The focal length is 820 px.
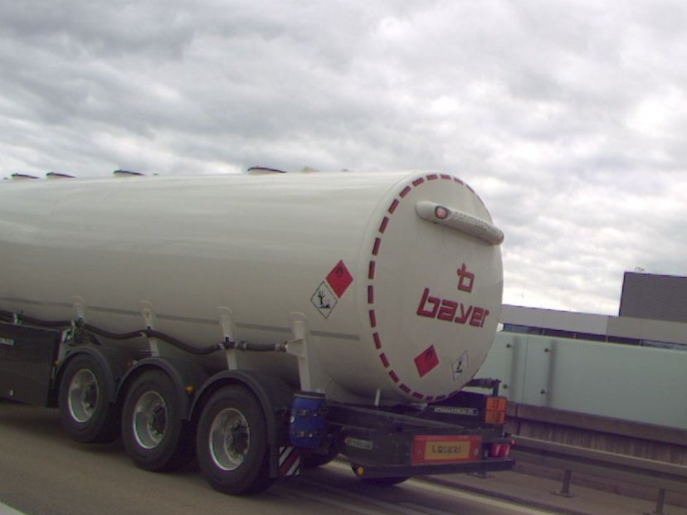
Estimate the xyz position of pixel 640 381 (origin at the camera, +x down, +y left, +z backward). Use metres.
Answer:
(1.59, -4.02, -10.64)

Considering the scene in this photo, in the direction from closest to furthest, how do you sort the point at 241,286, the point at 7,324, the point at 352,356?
the point at 352,356
the point at 241,286
the point at 7,324

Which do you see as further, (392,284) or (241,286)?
(241,286)

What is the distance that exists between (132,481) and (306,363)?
2065 millimetres

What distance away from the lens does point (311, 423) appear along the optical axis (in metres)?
7.59

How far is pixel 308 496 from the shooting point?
7.78 meters

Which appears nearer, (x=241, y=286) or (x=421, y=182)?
(x=421, y=182)

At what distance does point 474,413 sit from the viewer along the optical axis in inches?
345

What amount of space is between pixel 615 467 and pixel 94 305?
646 cm

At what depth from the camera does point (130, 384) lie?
9.54 metres

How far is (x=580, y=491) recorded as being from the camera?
10.6m

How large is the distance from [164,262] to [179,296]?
1.37 ft

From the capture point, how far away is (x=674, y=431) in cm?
1003

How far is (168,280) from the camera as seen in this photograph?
9.51 m

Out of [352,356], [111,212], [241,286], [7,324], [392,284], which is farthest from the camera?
[7,324]

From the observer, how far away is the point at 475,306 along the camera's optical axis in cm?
754

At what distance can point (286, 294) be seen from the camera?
27.2ft

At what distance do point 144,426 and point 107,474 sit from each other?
77 centimetres

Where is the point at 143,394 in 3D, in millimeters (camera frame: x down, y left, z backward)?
(1432, 2095, -9352)

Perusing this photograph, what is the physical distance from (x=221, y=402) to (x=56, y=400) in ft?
9.71

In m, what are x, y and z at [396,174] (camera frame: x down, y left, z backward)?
(-0.78, -0.53, -8.24)

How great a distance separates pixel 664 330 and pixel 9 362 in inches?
2287

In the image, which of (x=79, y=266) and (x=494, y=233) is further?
(x=79, y=266)
